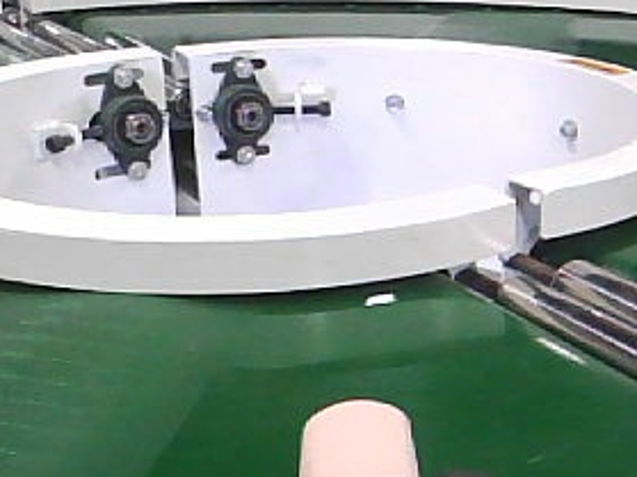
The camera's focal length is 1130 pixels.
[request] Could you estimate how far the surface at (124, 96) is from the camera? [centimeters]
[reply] The surface at (124, 96) sits 107.7 centimeters from the camera.
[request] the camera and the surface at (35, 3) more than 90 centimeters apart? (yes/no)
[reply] yes
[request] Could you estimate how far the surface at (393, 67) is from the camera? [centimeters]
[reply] Seen from the camera, the surface at (393, 67) lies at a depth of 114.8 centimeters.
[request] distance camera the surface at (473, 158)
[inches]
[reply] From where the picture was taken, the surface at (473, 158) is about 44.2 inches away.
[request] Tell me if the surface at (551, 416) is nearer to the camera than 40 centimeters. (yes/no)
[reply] no
